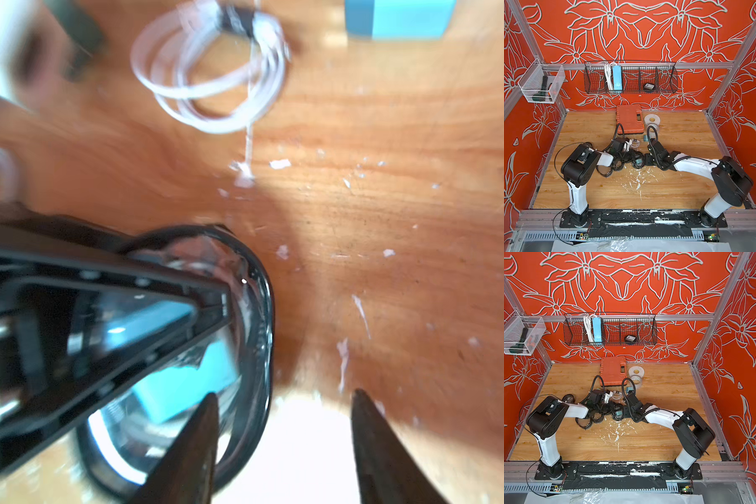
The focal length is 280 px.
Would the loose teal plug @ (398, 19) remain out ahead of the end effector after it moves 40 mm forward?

Yes

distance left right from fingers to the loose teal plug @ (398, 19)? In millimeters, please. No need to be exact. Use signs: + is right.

48

